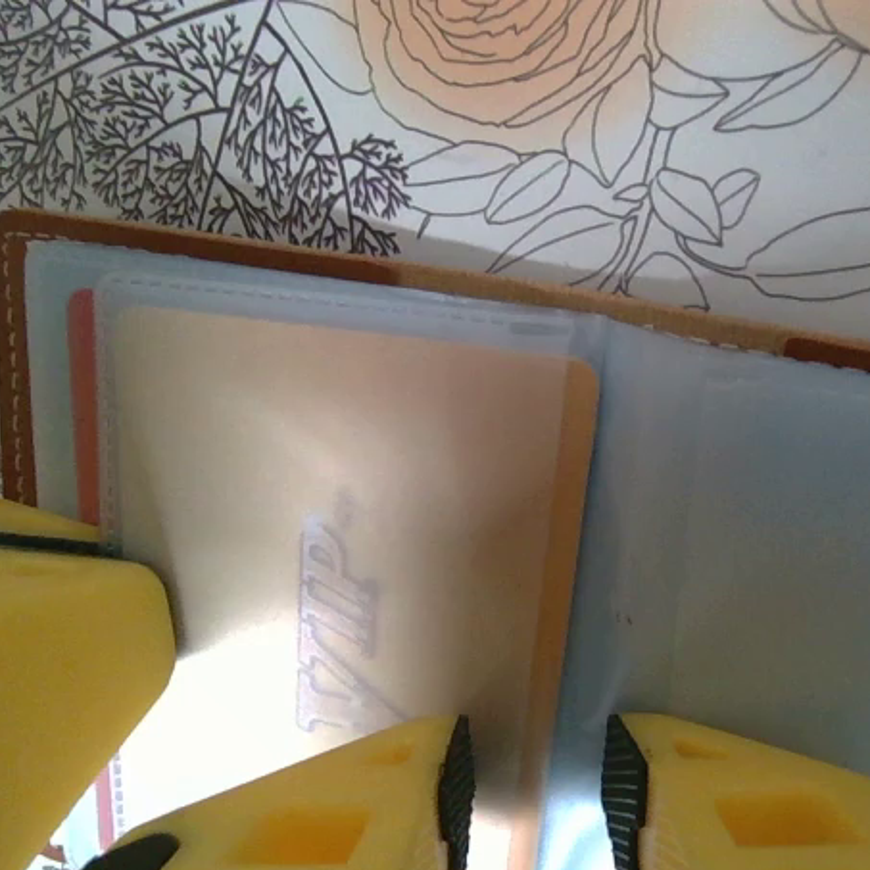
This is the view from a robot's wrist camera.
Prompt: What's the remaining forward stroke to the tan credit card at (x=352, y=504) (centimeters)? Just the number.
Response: 0.6

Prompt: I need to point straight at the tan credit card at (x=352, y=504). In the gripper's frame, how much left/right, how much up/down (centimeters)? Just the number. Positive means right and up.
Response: -2.2, 3.1

